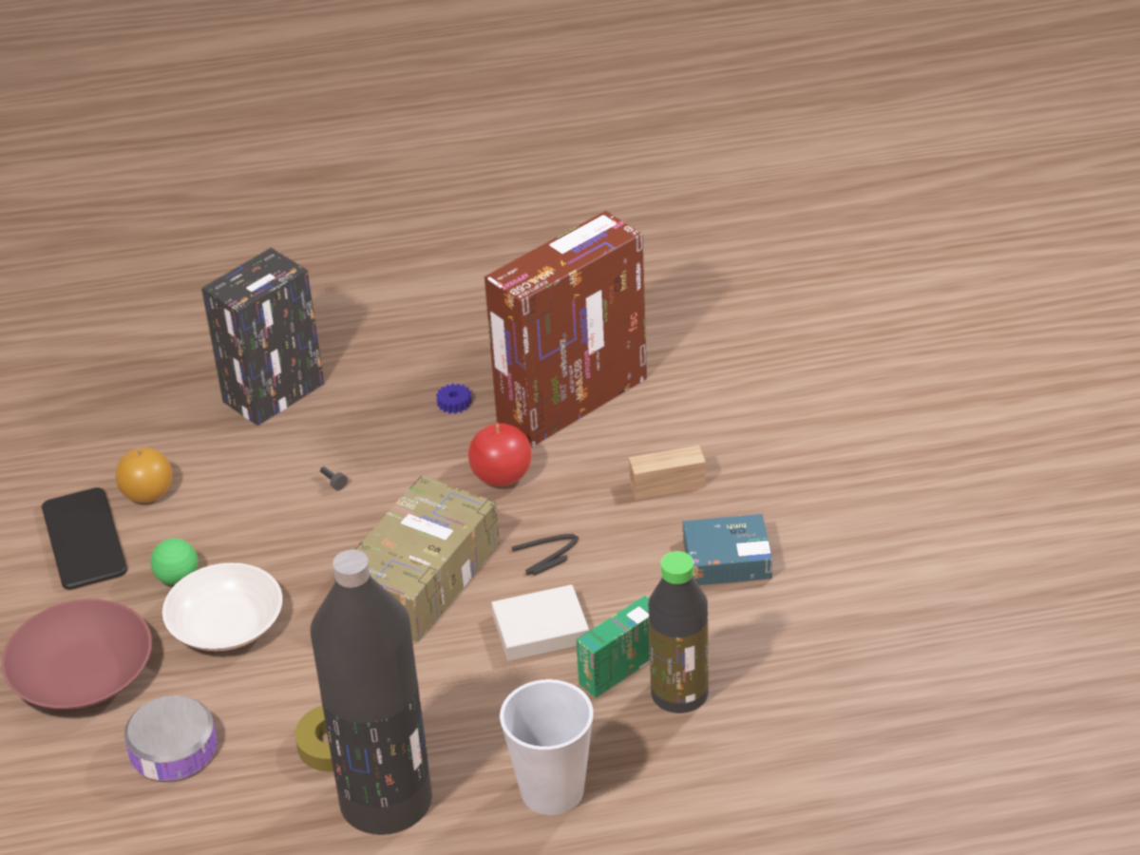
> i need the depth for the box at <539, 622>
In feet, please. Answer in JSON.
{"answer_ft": 7.6}
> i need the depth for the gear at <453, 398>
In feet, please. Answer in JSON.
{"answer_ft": 8.5}
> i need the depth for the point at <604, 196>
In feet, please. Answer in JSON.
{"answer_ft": 9.5}
